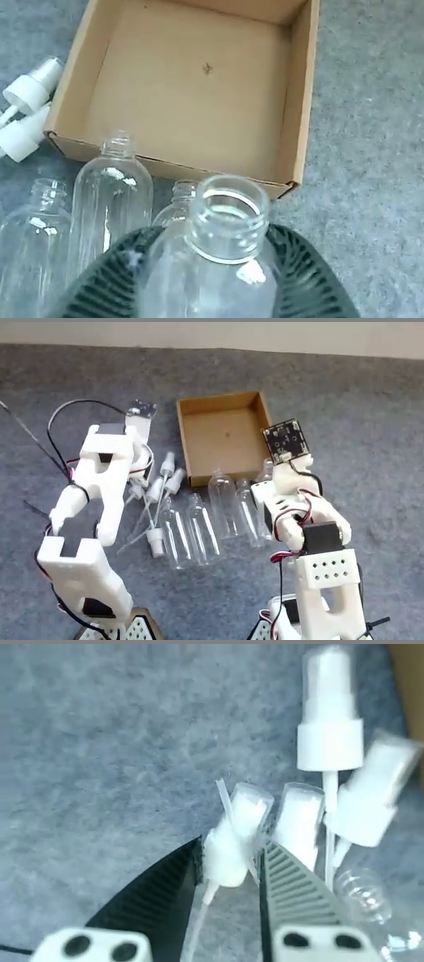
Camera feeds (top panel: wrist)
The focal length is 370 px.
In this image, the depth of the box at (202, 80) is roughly 28 cm.
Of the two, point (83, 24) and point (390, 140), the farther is point (390, 140).
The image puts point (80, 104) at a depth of 25 cm.
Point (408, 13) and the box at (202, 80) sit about 21 cm from each other.
